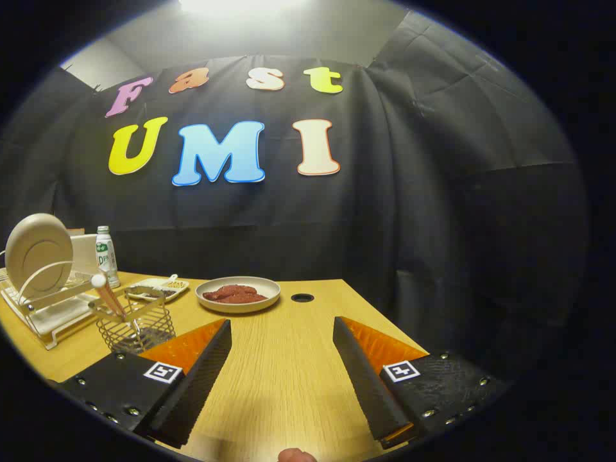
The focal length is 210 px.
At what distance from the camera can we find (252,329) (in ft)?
0.98

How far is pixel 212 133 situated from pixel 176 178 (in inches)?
9.76

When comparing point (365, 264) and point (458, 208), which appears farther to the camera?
point (365, 264)

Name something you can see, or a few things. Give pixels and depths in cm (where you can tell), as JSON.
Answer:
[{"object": "small divided tray", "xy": [163, 285], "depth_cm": 44.9}, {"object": "wire basket", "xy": [136, 327]}, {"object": "white dish rack", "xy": [52, 314]}, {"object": "spoon", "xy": [106, 295]}, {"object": "bottle", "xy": [106, 256], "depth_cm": 36.0}, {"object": "beige plate", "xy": [38, 253]}]

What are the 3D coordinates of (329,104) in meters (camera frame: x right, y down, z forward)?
(0.116, -0.669, 0.799)

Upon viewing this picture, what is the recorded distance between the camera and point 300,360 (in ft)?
0.70

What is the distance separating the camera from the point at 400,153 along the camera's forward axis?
73.8 centimetres

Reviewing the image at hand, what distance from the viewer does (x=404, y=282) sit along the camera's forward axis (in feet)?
2.24

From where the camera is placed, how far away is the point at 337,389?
15.2 centimetres

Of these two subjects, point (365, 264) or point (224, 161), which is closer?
point (224, 161)

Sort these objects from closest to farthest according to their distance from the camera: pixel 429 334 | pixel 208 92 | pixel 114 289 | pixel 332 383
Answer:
1. pixel 332 383
2. pixel 114 289
3. pixel 429 334
4. pixel 208 92

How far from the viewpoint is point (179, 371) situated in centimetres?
5.6

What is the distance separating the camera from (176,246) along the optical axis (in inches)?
25.06

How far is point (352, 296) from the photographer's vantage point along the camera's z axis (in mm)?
470

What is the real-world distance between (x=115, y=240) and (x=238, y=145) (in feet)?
2.17

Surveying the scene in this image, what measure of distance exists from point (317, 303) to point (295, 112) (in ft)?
2.72

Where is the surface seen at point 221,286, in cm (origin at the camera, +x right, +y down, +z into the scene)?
(-22.3, 16.6, 49.8)

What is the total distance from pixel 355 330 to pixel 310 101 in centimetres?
100.0
